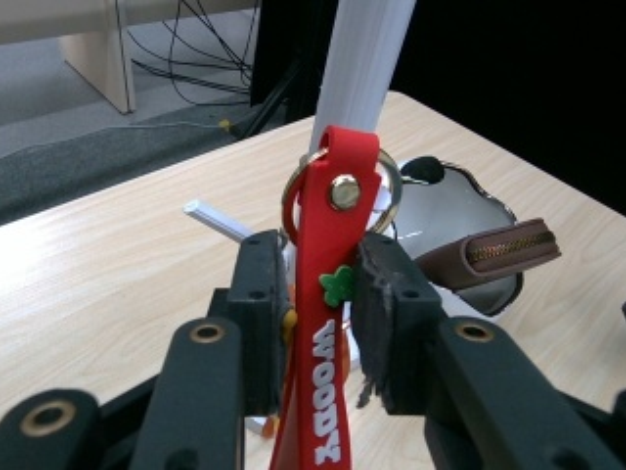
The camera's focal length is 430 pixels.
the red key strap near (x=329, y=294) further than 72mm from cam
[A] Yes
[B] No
A
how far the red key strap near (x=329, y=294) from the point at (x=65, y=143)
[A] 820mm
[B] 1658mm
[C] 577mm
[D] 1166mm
B
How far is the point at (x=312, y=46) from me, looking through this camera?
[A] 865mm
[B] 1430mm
B
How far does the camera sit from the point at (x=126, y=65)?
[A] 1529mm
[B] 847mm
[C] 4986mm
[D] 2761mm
A
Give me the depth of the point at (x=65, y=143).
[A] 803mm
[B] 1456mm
B
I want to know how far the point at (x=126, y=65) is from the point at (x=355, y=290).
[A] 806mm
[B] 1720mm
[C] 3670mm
B
